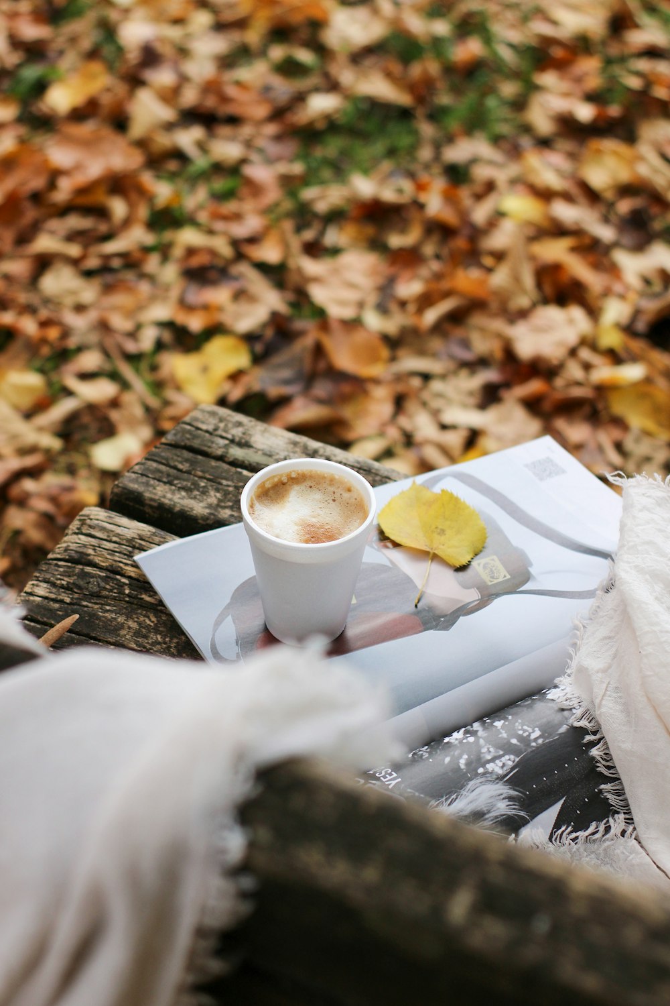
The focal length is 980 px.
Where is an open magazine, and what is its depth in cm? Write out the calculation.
Position in the image: (453, 613)
Edges: (184, 630), (606, 565)
Apparent span = sqrt((606 - 184)^2 + (630 - 565)^2) = 427 px
True span: about 25.7 cm
Distance = focal length * true span / apparent span = 980 * 25.7 / 427 = 59.0 cm
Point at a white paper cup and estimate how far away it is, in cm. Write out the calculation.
Position in the image: (307, 569)
Edges: (301, 641), (311, 458)
Apparent span = sqrt((311 - 301)^2 + (641 - 458)^2) = 183 px
True span: about 9.9 cm
Distance = focal length * true span / apparent span = 980 * 9.9 / 183 = 53.0 cm
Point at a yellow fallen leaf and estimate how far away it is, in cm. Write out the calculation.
Position in the image: (434, 525)
Edges: (384, 506), (484, 544)
Apparent span = sqrt((484 - 384)^2 + (544 - 506)^2) = 107 px
True span: about 6.7 cm
Distance = focal length * true span / apparent span = 980 * 6.7 / 107 = 61.4 cm
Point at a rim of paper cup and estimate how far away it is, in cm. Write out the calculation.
Position in the image: (303, 465)
Edges: (240, 497), (376, 501)
Apparent span = sqrt((376 - 240)^2 + (501 - 497)^2) = 136 px
True span: about 7.7 cm
Distance = focal length * true span / apparent span = 980 * 7.7 / 136 = 55.5 cm
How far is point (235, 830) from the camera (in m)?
0.310
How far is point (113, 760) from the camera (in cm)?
32.4
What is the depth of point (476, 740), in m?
0.529
